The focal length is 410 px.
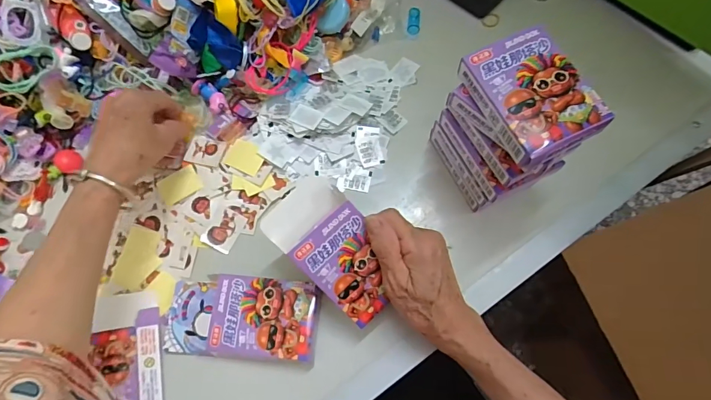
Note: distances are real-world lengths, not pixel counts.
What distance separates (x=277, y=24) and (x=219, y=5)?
0.058 meters

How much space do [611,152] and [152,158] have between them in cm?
43.8

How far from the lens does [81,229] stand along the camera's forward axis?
28.7 centimetres

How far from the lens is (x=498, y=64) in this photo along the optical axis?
0.298 meters

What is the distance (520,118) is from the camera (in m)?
0.282

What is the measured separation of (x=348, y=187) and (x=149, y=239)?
202 mm

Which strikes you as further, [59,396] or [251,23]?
[251,23]

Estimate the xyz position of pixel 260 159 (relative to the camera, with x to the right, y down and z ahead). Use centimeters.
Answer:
(-9.7, -4.1, 41.9)

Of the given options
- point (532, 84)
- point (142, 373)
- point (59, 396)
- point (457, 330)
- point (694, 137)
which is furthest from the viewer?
point (694, 137)

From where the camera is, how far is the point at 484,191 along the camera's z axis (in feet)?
1.176

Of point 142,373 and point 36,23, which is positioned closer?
point 142,373

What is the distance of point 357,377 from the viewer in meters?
0.361

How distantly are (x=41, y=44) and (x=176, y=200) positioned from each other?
0.205 metres

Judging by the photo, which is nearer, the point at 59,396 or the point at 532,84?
the point at 59,396

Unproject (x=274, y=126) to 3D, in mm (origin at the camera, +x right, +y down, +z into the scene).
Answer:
(-84, -77, 428)

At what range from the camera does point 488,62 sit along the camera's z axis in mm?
300

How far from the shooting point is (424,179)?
1.382ft

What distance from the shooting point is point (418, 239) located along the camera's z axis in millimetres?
321

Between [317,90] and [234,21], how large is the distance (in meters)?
0.105

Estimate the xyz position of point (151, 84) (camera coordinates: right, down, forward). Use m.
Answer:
(-0.213, -0.121, 0.431)

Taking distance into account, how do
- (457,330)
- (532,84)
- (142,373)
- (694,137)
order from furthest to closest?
(694,137)
(142,373)
(457,330)
(532,84)

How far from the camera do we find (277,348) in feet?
1.137

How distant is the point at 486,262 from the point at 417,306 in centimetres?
10.7
